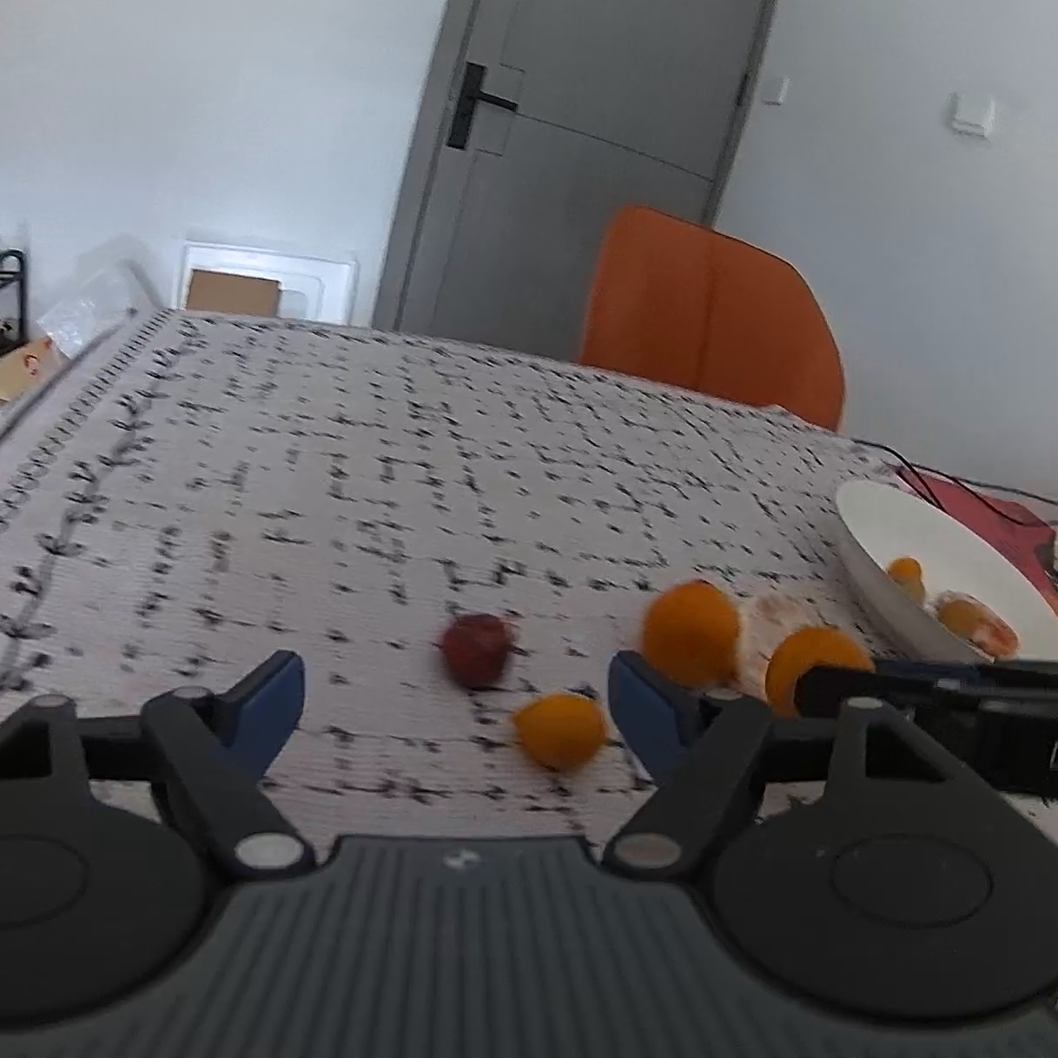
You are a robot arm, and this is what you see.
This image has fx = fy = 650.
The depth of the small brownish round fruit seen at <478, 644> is 0.205 metres.
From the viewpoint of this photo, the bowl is 0.374 metres away.
